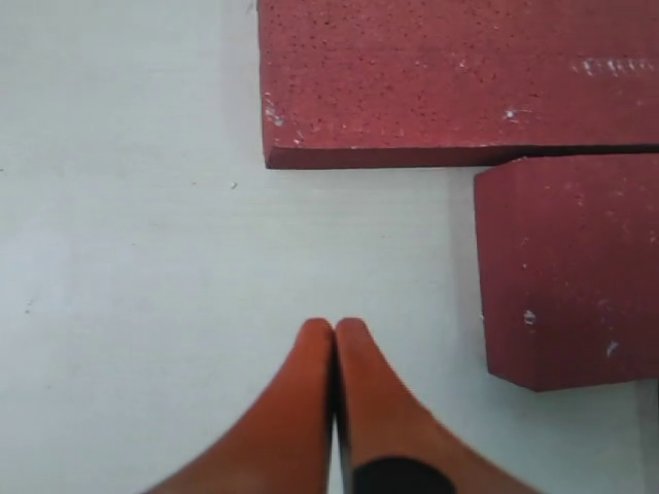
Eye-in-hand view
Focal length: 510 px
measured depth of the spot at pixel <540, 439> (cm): 30.3
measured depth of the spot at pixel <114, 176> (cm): 27.0
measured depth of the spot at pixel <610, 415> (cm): 31.4
